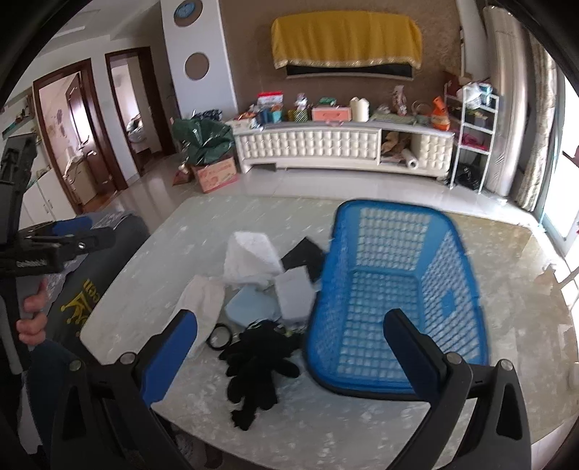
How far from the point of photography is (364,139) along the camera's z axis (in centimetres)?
135.4

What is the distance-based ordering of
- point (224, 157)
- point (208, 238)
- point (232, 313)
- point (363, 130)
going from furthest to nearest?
point (224, 157) > point (363, 130) > point (208, 238) > point (232, 313)

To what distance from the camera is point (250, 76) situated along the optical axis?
1.447 m

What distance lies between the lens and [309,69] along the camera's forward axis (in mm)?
1286

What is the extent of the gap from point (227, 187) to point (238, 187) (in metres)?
0.101

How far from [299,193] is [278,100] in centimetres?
74.2

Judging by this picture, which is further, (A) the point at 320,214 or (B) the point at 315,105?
(B) the point at 315,105

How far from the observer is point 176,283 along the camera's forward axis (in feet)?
1.233

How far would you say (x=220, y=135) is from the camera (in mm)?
1368

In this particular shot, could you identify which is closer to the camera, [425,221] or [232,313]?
[425,221]

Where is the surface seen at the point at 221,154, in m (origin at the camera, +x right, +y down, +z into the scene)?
(-0.529, -0.707, 1.506)

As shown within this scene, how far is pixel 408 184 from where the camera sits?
1.394 meters

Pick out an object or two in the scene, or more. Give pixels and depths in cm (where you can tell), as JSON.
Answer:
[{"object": "marble tabletop", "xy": [525, 289]}, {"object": "blue basket", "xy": [394, 297], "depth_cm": 30.4}]

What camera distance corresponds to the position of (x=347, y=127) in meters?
1.315

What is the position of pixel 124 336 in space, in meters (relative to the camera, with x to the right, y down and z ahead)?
(-0.298, 0.158, 0.290)

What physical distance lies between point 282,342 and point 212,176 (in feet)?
4.993

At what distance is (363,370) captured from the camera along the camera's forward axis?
234 millimetres

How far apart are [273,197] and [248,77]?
164.2 cm
